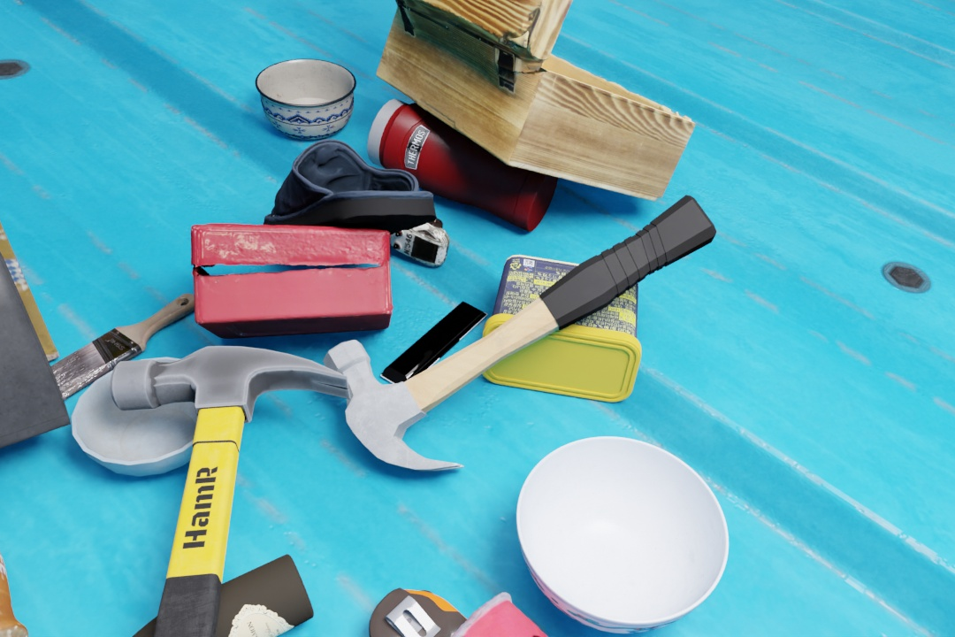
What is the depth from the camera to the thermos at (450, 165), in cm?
90.1
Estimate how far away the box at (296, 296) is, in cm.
68.8
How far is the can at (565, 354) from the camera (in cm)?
73.5
